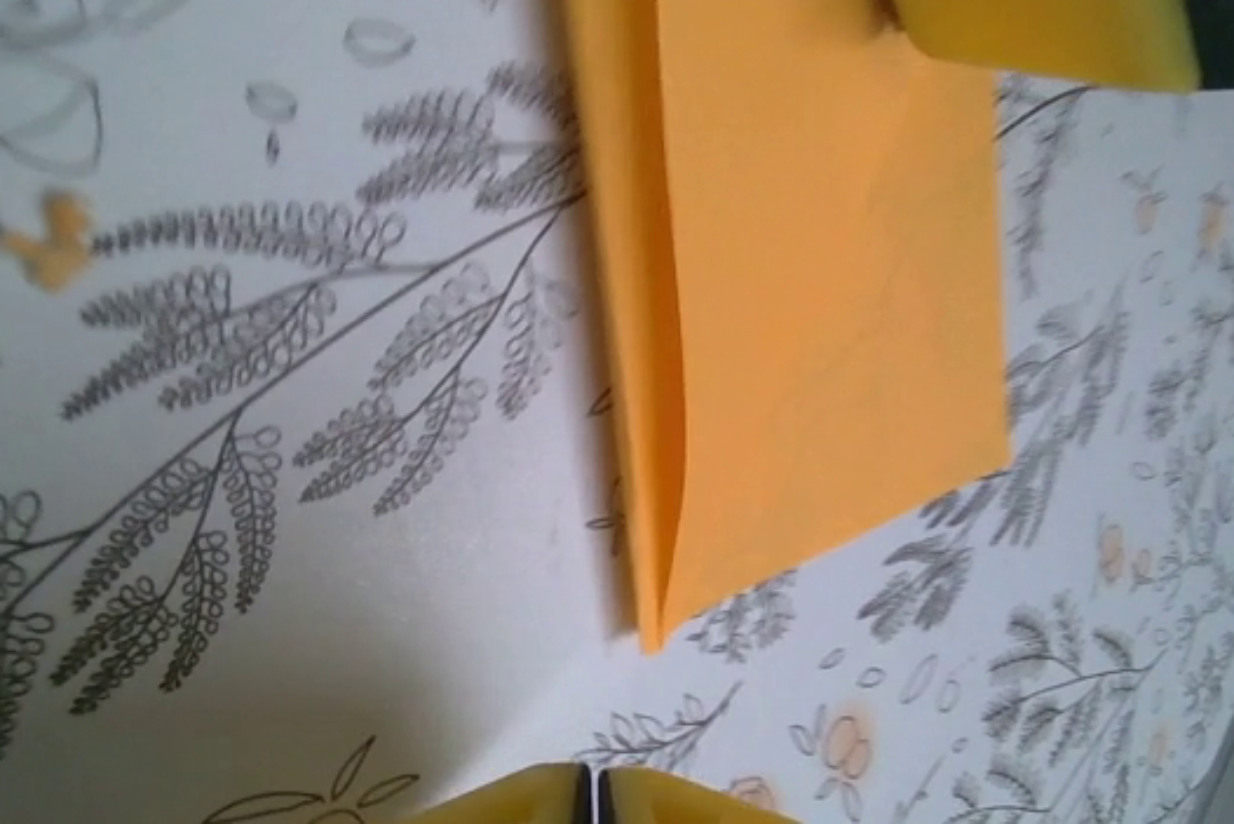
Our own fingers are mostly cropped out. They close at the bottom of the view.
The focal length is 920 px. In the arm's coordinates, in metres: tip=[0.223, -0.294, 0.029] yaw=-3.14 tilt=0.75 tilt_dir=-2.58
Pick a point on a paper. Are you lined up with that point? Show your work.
Paper: at (805, 261)
Going straight down, the gripper lands at: (504, 758)
Offset right in the picture ≈ 0.051 m
Offset up in the picture ≈ 0.061 m
Picture right, in the arm's axes = (cos(yaw), sin(yaw)) = (cos(-3.14), sin(-3.14)) = (-1.000, -0.002)
Picture up, in the arm's axes = (-sin(yaw), cos(yaw)) = (0.002, -1.000)
Move = offset right × picture right + offset up × picture up = 0.051 × (-1.000, -0.002) + 0.061 × (0.002, -1.000) = (-0.051, -0.061) m
Goal = tip + move = (0.223, -0.294) + (-0.051, -0.061) = (0.172, -0.355) m
Distance to move = √((-0.051)² + (-0.061)²) = 0.080 m
Lined up (within 0.02 m)? 0.080 ≥ 0.02, so no
